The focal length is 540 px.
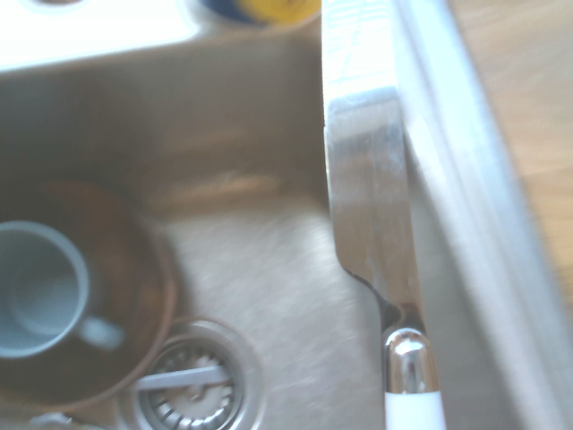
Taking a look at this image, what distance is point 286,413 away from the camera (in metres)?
0.455

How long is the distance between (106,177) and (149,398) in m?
0.196

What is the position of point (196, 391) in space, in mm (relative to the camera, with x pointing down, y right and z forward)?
(154, -78, 465)

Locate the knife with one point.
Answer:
(371, 188)

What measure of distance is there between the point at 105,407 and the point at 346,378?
20.2 centimetres

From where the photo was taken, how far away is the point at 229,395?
0.463 m

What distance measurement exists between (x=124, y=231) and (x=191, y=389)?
0.146 metres

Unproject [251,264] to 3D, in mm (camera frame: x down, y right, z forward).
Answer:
(49, -32, 481)

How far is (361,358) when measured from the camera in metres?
0.464

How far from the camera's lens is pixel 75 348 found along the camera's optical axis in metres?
0.448

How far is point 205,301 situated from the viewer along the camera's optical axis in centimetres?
47.4

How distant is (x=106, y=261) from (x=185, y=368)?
11.4cm

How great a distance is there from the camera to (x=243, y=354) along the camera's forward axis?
0.466 metres

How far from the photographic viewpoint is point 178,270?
47.9 cm

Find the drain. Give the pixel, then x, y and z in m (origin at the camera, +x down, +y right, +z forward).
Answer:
(192, 390), at (0.154, -0.081, 0.465)

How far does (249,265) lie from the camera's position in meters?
0.481
